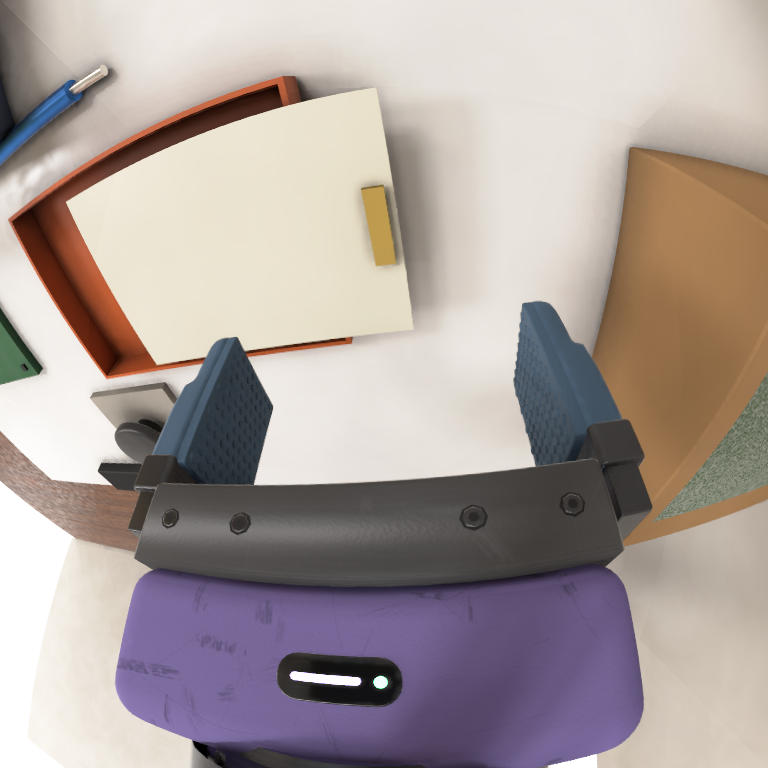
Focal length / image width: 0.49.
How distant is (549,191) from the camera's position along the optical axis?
0.184 m

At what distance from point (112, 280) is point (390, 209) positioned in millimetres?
171

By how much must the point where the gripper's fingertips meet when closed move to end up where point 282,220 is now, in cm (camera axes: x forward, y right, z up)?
(3.5, -4.8, 7.0)

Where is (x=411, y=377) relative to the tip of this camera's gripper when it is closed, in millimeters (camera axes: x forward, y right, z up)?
(163, 22, -3)

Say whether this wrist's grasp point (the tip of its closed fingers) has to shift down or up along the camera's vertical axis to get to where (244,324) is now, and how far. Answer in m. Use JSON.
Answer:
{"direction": "up", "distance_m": 0.027}

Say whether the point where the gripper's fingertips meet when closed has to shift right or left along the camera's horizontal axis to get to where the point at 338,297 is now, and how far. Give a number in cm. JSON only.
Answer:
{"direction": "left", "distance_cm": 2.4}

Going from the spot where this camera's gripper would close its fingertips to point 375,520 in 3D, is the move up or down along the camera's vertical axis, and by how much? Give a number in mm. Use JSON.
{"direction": "down", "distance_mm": 32}

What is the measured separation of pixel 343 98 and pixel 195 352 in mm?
177

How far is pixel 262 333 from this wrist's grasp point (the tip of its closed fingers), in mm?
113

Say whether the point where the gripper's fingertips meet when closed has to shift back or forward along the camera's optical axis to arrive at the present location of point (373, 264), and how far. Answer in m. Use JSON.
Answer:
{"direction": "forward", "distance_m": 0.053}

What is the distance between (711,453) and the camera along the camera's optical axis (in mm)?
148

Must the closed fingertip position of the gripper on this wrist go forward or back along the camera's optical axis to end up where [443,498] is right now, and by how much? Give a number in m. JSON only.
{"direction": "back", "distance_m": 0.068}

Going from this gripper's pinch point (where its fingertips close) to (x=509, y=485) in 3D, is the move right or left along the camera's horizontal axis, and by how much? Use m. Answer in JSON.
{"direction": "right", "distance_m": 0.023}

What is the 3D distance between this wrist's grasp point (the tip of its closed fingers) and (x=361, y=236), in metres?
0.076

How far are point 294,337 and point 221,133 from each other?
122 mm

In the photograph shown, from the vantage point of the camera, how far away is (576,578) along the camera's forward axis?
0.161 ft

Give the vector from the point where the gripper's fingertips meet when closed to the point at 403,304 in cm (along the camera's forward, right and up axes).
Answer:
(7.0, 1.1, 3.5)

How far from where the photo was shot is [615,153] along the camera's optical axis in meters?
0.161

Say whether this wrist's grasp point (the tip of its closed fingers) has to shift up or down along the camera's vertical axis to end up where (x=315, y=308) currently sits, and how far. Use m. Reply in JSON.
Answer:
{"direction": "up", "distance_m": 0.033}

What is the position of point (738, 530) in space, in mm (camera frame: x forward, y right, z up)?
(461, 686, -283)
